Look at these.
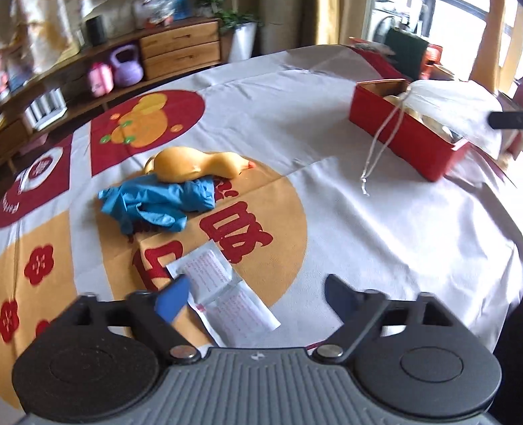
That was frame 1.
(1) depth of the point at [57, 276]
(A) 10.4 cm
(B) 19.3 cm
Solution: B
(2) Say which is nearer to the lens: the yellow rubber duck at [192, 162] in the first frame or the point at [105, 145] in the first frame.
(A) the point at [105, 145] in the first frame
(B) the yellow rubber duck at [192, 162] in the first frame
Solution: B
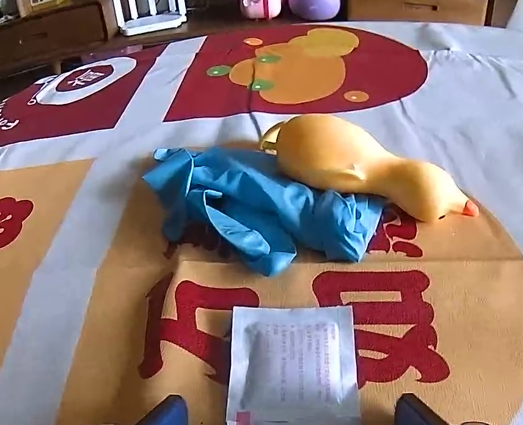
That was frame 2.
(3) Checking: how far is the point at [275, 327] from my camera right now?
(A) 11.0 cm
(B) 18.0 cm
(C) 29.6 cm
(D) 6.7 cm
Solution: B
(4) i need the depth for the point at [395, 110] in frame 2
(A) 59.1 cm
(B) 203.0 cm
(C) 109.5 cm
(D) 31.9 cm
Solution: D
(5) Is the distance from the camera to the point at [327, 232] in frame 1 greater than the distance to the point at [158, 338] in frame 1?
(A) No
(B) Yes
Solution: B
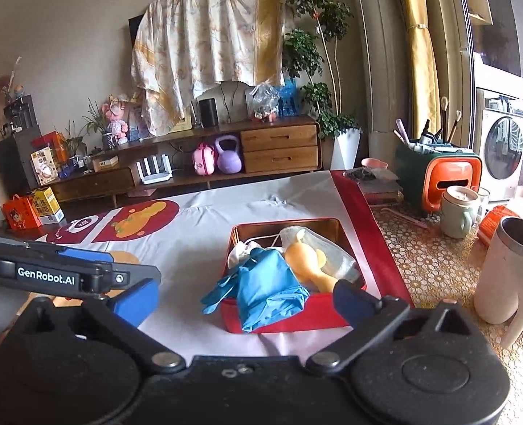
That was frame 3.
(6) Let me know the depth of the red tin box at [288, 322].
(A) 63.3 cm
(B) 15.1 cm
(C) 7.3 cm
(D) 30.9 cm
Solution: D
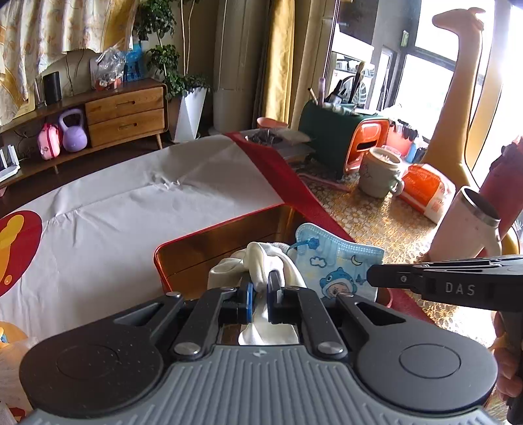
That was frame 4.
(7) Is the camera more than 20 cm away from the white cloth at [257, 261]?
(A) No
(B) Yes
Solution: A
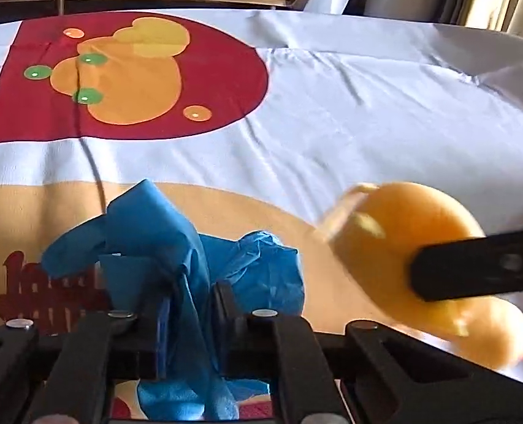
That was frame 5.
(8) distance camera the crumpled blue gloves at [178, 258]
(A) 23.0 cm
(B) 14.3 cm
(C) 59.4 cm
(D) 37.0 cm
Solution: B
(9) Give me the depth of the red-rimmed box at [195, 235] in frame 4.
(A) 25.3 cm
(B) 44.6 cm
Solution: A
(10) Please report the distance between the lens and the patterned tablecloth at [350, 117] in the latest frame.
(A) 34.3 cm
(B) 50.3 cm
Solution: A
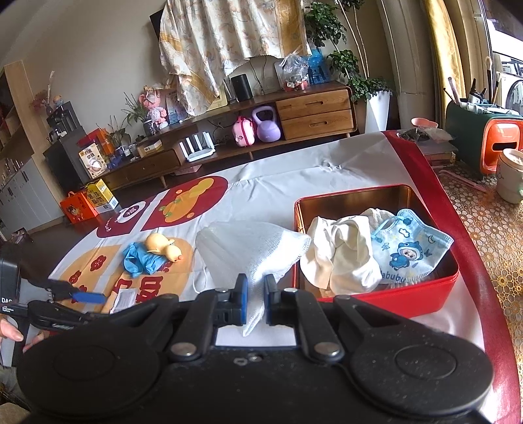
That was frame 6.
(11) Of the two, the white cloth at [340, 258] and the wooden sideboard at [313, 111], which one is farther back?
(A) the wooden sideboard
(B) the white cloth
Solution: A
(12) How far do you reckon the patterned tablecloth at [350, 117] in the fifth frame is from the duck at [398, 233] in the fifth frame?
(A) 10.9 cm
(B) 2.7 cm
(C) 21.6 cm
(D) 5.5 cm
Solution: C
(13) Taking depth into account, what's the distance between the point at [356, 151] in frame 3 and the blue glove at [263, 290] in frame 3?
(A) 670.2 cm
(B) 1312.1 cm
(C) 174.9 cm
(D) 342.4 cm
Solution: C
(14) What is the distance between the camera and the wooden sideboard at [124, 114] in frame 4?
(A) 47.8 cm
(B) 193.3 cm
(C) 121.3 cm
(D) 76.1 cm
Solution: C
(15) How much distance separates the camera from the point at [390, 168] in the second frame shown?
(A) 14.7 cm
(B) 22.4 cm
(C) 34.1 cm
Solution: B
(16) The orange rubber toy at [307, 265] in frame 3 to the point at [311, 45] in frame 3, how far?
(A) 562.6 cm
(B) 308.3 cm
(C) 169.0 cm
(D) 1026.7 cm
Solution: C
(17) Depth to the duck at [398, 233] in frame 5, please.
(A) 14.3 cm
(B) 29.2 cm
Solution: A
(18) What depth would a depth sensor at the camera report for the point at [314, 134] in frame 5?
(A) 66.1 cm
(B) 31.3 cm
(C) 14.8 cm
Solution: B
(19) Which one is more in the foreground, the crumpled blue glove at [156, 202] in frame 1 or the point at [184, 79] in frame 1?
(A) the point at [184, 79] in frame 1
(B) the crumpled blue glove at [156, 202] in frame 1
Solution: B
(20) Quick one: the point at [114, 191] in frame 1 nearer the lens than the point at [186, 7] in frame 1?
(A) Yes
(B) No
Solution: A
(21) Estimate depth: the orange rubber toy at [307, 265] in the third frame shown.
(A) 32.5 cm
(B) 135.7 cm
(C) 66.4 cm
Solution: A
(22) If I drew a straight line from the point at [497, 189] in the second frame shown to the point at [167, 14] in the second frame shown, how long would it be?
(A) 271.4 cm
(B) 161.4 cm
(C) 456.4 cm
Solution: B
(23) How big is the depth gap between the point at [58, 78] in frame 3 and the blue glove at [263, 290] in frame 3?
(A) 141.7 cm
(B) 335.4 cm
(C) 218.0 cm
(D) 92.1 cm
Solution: A
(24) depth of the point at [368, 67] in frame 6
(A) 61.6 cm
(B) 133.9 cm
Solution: B
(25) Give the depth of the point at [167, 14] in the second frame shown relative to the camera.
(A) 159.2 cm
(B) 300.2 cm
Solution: A
